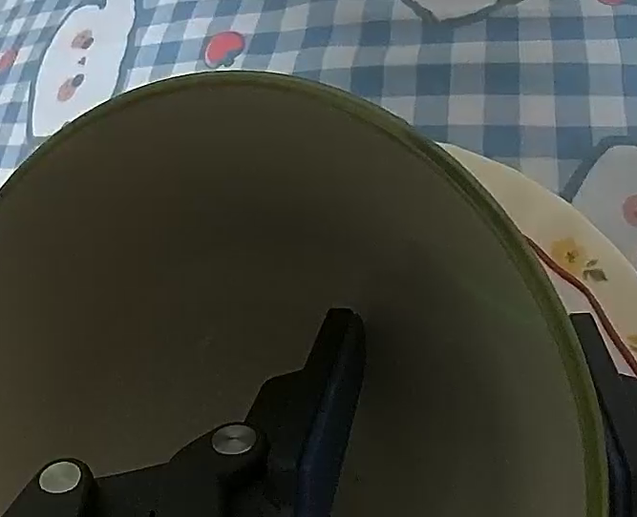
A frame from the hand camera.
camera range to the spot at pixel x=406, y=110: 9.3 inches
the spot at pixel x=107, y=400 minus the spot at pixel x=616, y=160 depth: -2.6 inches
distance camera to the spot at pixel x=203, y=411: 5.5 inches
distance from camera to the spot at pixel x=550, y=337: 2.7 inches
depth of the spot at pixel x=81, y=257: 4.8 inches
